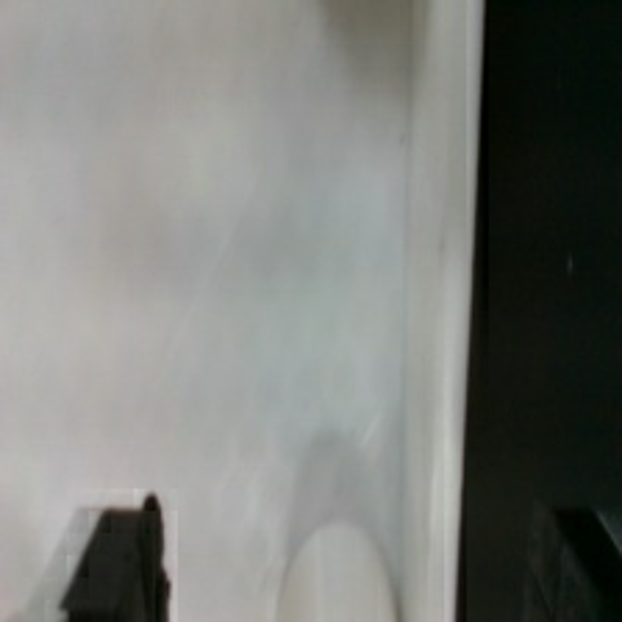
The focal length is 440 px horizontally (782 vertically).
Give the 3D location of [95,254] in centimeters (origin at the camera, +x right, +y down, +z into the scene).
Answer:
(-5.7, -0.8, 11.5)

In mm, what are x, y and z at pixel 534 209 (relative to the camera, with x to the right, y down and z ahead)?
(60, -15, 121)

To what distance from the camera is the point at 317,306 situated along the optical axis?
0.121 m

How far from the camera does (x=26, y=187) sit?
11.1 centimetres

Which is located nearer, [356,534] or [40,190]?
[40,190]

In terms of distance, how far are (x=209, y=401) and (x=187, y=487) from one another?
17 mm

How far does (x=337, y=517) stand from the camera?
0.442 feet

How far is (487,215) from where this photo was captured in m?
0.120

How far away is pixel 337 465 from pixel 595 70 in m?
0.092

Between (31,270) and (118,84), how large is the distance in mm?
37

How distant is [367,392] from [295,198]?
0.038 meters

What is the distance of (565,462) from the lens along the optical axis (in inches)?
5.39

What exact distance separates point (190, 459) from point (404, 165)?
0.250 feet

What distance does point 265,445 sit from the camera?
0.421 feet

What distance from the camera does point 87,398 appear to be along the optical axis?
0.122 m

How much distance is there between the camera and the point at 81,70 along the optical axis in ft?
0.349

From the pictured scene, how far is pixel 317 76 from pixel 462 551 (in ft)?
0.309

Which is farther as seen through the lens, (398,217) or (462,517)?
(462,517)

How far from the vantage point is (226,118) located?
0.362 ft

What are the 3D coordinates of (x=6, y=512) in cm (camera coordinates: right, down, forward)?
(-8.9, 3.3, 12.6)
